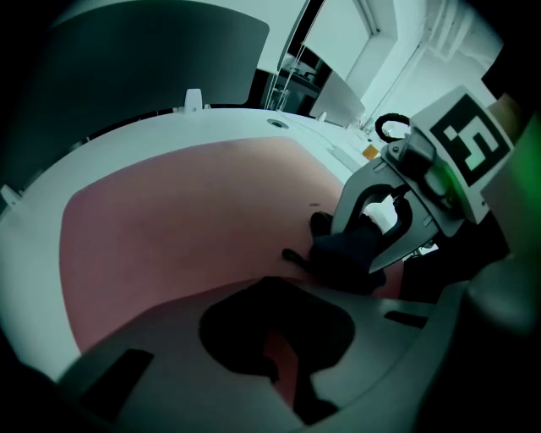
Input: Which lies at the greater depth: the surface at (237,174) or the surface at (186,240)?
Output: the surface at (237,174)
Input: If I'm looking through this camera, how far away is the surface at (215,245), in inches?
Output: 4 inches
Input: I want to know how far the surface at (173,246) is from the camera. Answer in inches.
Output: 4 inches
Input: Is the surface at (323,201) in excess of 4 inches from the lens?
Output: yep
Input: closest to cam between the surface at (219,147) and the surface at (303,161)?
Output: the surface at (219,147)
